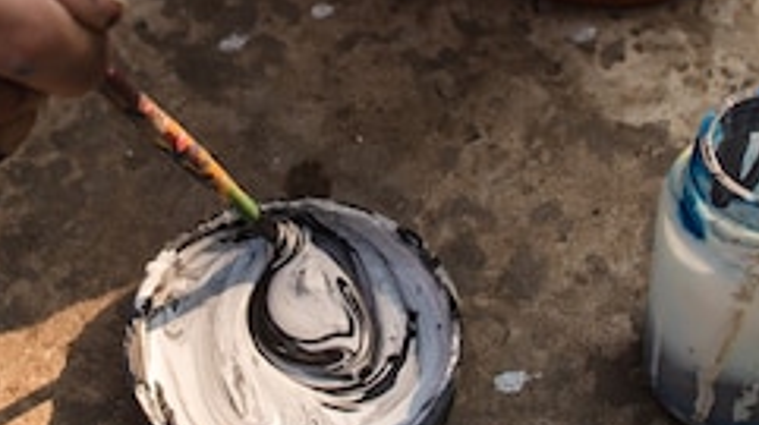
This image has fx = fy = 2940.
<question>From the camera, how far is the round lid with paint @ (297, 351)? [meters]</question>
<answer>0.833 m</answer>
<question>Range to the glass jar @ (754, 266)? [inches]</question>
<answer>30.4 in</answer>
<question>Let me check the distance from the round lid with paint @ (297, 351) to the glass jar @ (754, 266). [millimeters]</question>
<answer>139 mm</answer>
